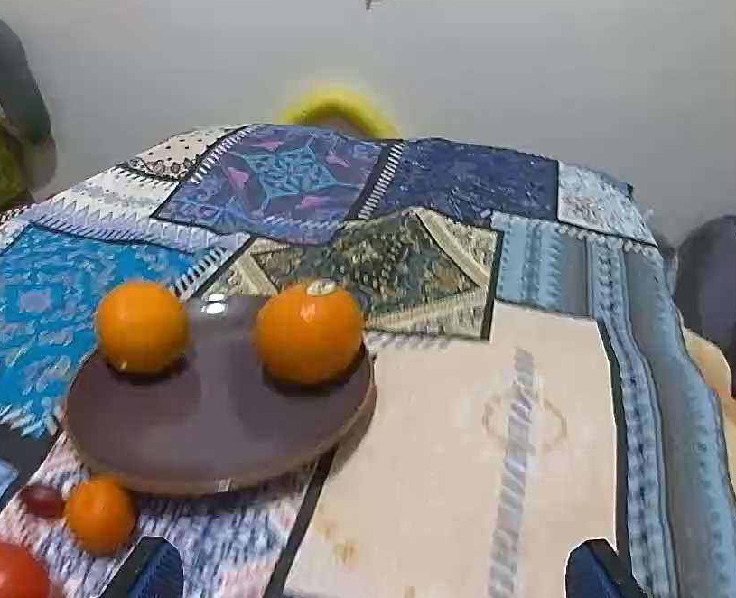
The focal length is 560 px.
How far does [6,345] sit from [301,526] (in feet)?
0.956

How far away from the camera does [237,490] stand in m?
0.277

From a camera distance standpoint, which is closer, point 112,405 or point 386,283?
point 112,405

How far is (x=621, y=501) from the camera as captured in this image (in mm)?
279

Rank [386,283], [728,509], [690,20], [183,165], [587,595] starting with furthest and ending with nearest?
1. [690,20]
2. [183,165]
3. [386,283]
4. [728,509]
5. [587,595]

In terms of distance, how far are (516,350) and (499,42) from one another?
1111mm

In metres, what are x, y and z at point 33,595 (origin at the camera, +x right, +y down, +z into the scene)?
(-0.150, 0.123, 0.188)

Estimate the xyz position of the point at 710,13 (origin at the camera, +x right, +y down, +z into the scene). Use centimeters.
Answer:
(83.2, -76.5, 107.9)

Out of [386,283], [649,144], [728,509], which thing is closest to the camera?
[728,509]

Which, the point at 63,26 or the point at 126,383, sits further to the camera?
the point at 63,26

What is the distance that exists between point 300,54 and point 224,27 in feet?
0.718

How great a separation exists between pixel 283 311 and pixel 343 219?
0.885ft

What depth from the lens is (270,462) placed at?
0.280 metres

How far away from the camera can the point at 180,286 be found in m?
0.454

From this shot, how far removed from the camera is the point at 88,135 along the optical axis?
150.5 cm

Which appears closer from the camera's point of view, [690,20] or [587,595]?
[587,595]

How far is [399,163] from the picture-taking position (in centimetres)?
68.2

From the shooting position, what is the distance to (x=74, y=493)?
9.54 inches

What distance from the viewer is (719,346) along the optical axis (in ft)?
3.812

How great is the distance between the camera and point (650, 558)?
0.808 ft

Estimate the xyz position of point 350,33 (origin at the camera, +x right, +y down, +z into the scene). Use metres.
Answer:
(-0.043, -0.672, 1.298)

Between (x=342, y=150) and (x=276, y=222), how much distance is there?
0.567ft

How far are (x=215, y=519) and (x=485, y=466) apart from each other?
0.495 ft
